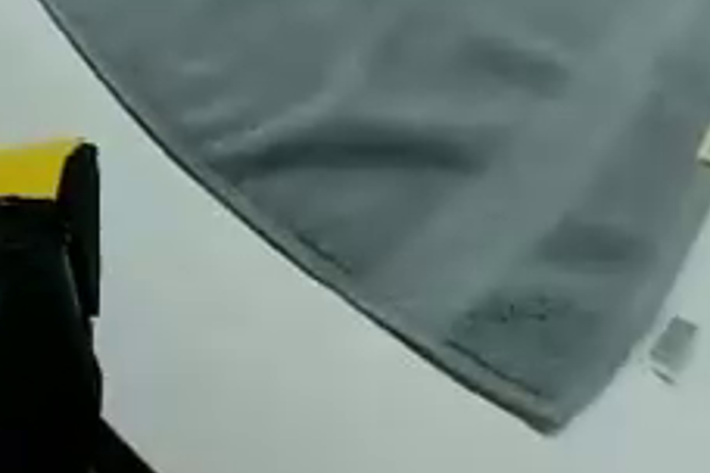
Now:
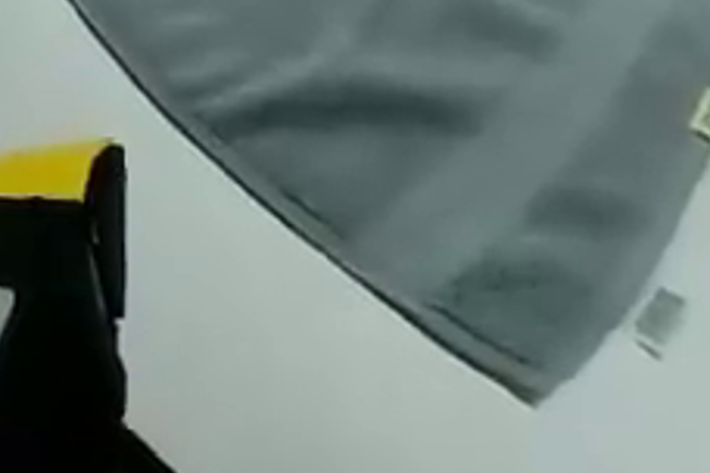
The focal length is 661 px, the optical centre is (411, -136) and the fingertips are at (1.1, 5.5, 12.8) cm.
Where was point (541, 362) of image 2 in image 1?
[553, 393]
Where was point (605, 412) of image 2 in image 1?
[619, 438]
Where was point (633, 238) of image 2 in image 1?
[643, 270]
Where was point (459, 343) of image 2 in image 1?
[471, 376]
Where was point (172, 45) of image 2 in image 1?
[179, 92]
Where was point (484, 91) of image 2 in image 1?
[494, 129]
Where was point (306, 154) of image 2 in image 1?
[316, 195]
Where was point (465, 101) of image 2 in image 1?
[475, 139]
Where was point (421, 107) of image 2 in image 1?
[431, 147]
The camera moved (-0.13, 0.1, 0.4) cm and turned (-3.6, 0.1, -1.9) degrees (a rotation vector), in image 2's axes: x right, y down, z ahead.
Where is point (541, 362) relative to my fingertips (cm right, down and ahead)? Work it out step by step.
In image 1: (553, 393)
Lens distortion: too large to triangulate
Depth by eye ≈ 18.0 cm
Right of the camera ≈ 4.6 cm
Down from the camera ≈ 17.6 cm
From the fingertips = (right, down, depth) − fingertips = (4.6, 17.6, 18.0) − (1.1, 5.5, 12.8) = (3.5, 12.1, 5.2) cm
Between the fingers? no
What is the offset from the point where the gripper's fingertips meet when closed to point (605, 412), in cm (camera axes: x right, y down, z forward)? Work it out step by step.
In image 1: (619, 438)
Lens distortion: too large to triangulate
Depth by eye ≈ 16.2 cm
Right of the camera ≈ 6.7 cm
Down from the camera ≈ 19.1 cm
From the fingertips = (right, down, depth) − fingertips = (6.7, 19.1, 16.2) − (1.1, 5.5, 12.8) = (5.6, 13.6, 3.4) cm
Between the fingers? no
